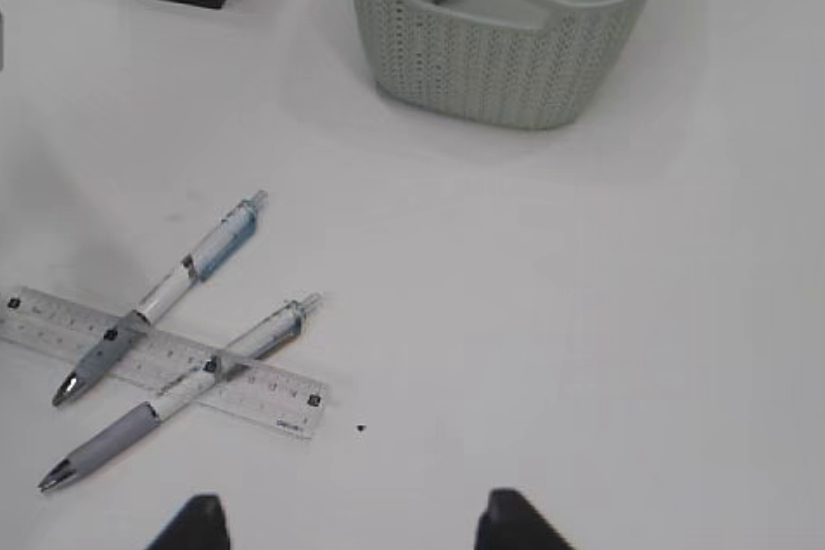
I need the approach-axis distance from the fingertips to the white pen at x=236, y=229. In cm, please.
31.3 centimetres

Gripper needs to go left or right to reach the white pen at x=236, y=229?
left

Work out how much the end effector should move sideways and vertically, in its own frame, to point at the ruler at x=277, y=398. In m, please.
left: 0.027 metres, then down: 0.106 metres

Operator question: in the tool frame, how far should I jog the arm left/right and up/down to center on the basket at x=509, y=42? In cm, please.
right: 8.4 centimetres, then up: 3.4 centimetres

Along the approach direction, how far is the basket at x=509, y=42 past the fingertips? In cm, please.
33.0 centimetres

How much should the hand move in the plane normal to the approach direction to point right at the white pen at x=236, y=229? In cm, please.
left: 5.1 centimetres, then down: 5.3 centimetres

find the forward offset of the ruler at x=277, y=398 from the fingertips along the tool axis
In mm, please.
231 millimetres

